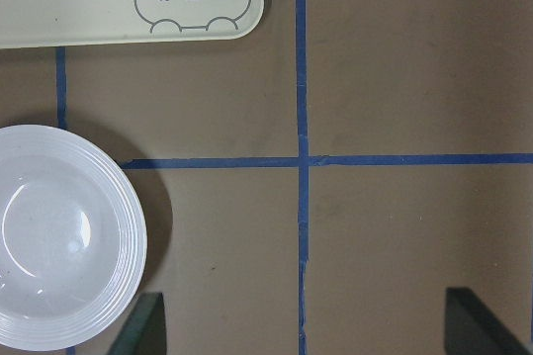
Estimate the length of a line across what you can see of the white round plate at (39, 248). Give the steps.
Actual size ≈ 22.7 cm
Edge pixels: (48, 127), (48, 350)
Apparent size = 350 - 127 = 223 px
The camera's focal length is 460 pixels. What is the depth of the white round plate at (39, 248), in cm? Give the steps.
Distance from the camera = focal length · actual size / apparent size = 460 · 22.7 / 223 = 46.8 cm
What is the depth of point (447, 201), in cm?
46.6
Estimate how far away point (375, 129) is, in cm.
46.2
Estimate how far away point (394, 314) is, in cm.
47.6
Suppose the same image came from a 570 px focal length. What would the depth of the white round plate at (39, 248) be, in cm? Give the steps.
Distance from the camera = focal length · actual size / apparent size = 570 · 22.7 / 223 = 58.0 cm
